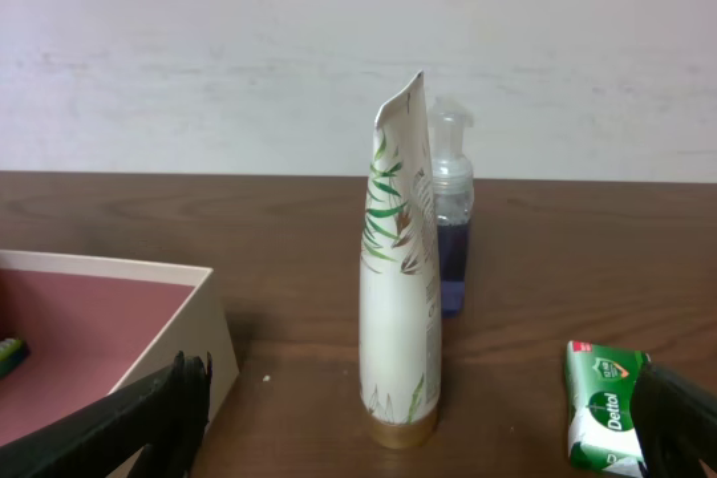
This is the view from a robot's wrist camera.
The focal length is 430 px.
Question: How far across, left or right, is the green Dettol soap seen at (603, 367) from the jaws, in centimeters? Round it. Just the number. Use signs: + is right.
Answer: 12

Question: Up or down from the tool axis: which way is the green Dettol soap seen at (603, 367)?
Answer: down

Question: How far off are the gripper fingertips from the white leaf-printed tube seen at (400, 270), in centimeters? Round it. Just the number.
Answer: 11

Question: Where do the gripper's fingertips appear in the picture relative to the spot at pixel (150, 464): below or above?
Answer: above

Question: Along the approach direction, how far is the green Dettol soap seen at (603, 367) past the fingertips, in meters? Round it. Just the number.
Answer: 0.16

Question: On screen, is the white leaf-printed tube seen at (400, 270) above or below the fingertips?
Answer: above

